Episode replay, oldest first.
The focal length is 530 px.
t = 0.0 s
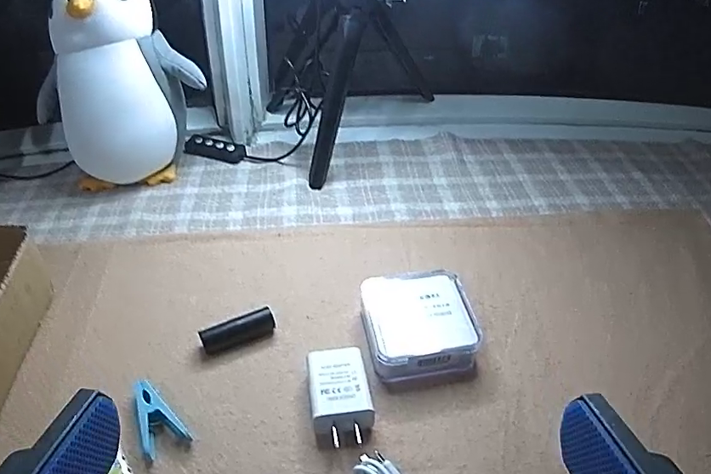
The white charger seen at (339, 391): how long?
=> 5.9 cm
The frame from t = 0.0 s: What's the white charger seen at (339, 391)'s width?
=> 3.6 cm
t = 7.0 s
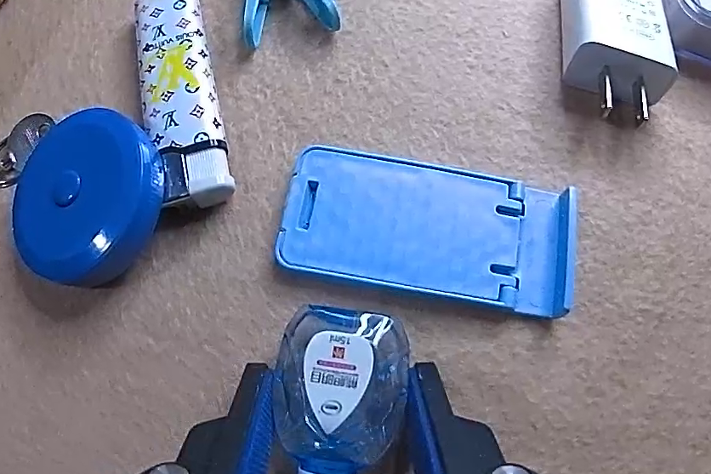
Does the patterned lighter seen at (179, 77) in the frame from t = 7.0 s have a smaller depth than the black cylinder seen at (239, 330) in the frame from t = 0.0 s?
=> Yep
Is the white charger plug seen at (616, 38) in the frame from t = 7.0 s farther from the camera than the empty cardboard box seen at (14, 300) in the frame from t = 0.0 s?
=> Nope
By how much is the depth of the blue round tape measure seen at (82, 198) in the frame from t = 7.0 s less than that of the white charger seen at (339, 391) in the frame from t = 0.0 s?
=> 17.2 cm
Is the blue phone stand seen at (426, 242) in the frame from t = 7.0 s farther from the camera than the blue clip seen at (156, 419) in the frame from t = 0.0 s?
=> Nope
